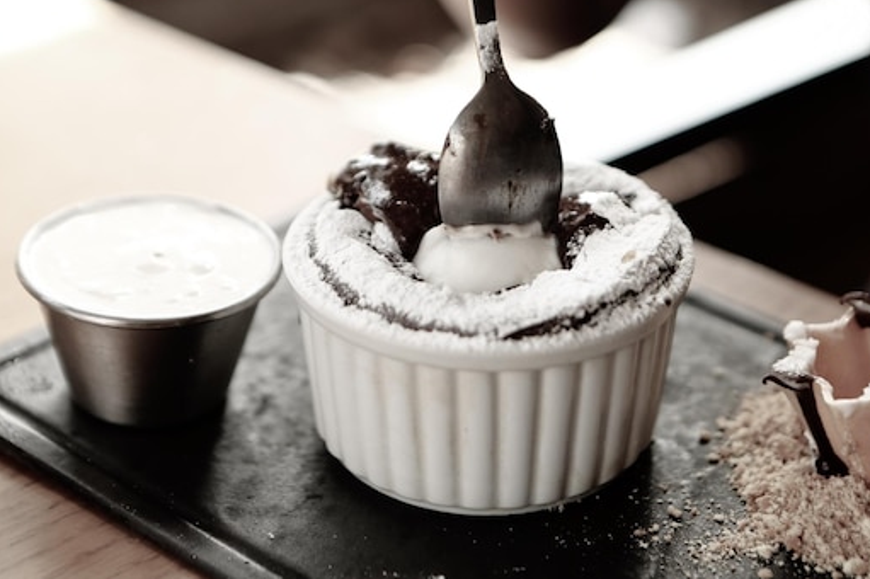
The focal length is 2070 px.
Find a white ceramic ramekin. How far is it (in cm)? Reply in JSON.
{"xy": [482, 390], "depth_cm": 45.3}
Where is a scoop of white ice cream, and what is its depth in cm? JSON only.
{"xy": [486, 256], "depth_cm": 46.4}
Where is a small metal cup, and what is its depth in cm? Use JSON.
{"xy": [147, 343], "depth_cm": 48.0}
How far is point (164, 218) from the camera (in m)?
0.525
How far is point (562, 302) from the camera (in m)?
0.451
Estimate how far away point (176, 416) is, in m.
0.494
